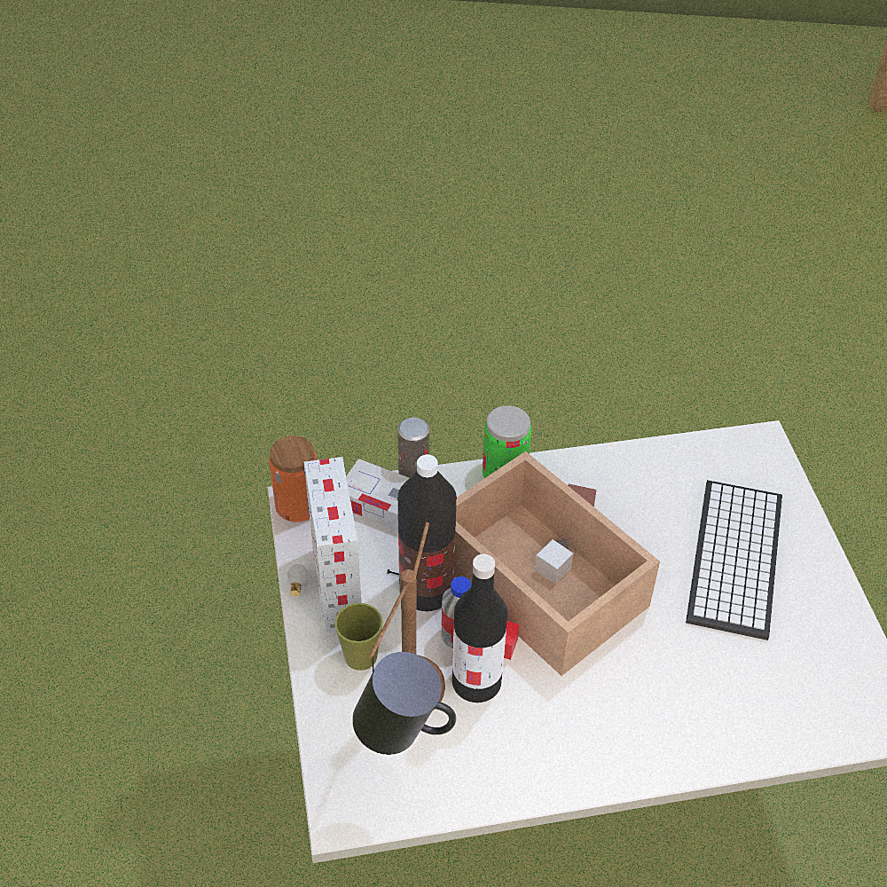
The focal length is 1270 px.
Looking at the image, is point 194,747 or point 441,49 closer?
point 194,747

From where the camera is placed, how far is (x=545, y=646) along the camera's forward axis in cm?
194.9

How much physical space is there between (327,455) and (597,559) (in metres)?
1.361

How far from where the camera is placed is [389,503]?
2132 mm

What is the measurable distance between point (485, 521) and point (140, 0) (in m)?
3.499

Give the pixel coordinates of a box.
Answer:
[333,537]

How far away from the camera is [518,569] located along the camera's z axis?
209.2 centimetres

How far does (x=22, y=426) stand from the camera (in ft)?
11.040

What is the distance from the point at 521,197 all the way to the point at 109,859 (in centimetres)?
238.9

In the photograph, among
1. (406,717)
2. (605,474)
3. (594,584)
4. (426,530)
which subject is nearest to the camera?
(406,717)

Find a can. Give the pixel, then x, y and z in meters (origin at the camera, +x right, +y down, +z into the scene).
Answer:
(412,444), at (-0.052, 0.002, 2.116)

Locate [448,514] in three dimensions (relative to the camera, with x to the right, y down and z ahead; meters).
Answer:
(0.007, 0.105, 1.877)

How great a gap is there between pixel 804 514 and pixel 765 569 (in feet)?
0.525

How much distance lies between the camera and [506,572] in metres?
1.942

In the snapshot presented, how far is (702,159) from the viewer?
4.211m

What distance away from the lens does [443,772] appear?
184.8 centimetres

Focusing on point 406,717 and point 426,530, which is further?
point 426,530

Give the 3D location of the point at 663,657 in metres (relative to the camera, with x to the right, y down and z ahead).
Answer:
(0.344, 0.334, 1.984)

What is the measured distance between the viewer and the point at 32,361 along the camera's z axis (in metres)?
3.529
